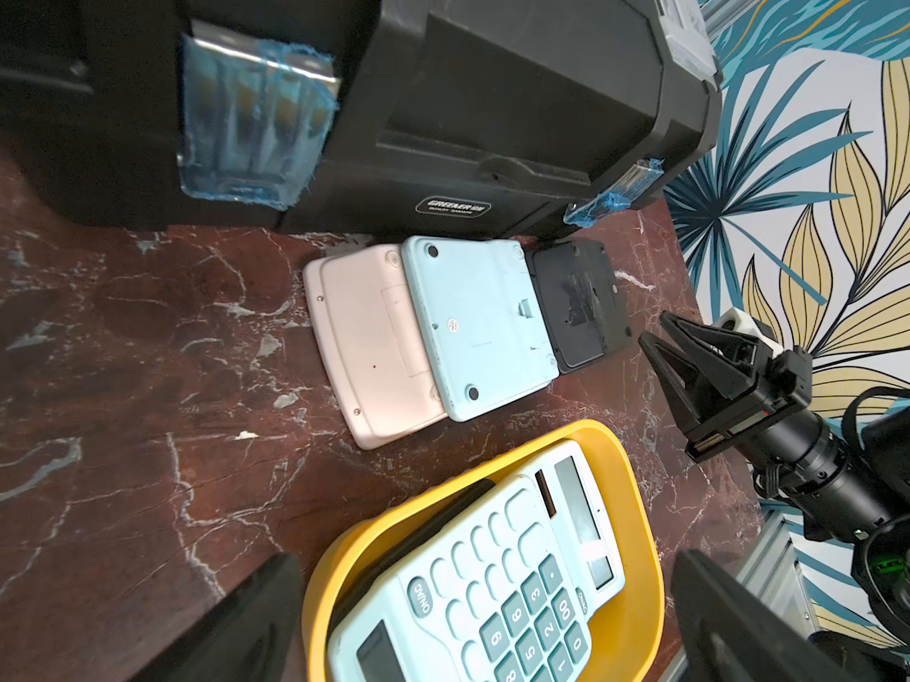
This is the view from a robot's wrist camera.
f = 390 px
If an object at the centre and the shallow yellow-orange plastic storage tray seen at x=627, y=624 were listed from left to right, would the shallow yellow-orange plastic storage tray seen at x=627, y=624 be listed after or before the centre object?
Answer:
after
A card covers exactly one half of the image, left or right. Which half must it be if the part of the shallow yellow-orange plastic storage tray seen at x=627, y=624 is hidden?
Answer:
right
